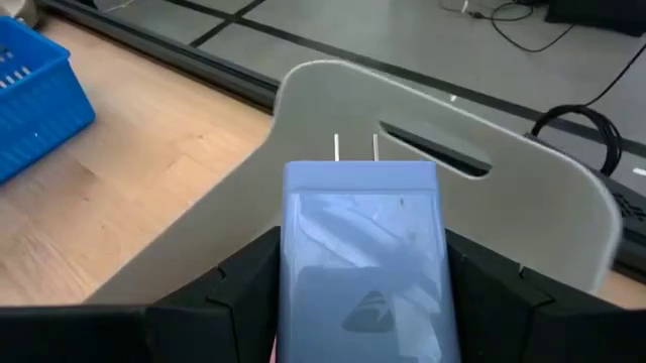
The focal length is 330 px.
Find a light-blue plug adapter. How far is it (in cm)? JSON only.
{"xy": [362, 253], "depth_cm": 8.4}
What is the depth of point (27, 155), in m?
0.232
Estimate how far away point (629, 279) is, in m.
0.168
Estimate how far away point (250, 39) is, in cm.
177.6
